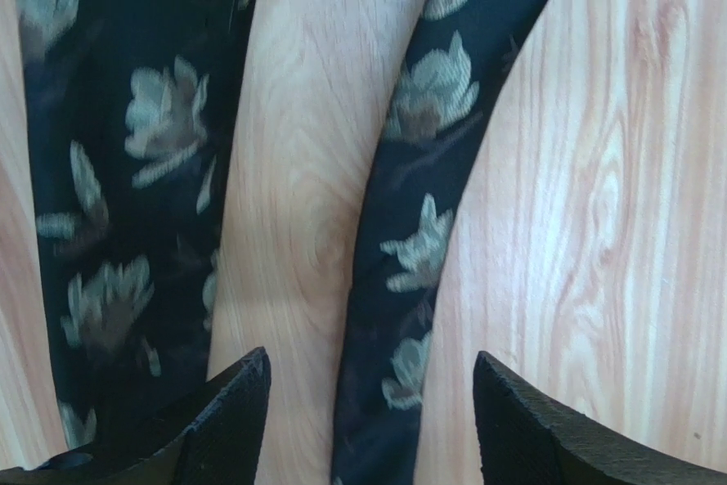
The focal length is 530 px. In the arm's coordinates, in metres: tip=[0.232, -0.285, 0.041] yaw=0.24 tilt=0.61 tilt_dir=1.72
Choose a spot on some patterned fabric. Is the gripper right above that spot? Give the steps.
Patterned fabric: at (469, 33)
Where the gripper would land: (367, 336)
Gap right in the image ≈ 0.028 m
Gap up in the image ≈ 0.091 m
Image right, in the arm's axes = (cos(yaw), sin(yaw)) = (cos(0.24), sin(0.24)) = (0.971, 0.238)
Image up, in the arm's axes = (-sin(yaw), cos(yaw)) = (-0.238, 0.971)
Move = gap right · image right + gap up · image up = 0.028 · (0.971, 0.238) + 0.091 · (-0.238, 0.971) = (0.006, 0.095) m
New position = tip + move = (0.232, -0.285) + (0.006, 0.095) = (0.238, -0.190) m
Length of the move = √(0.006² + 0.095²) = 0.095 m
Lined up (within 0.02 m)? 0.095 ≥ 0.02, so no
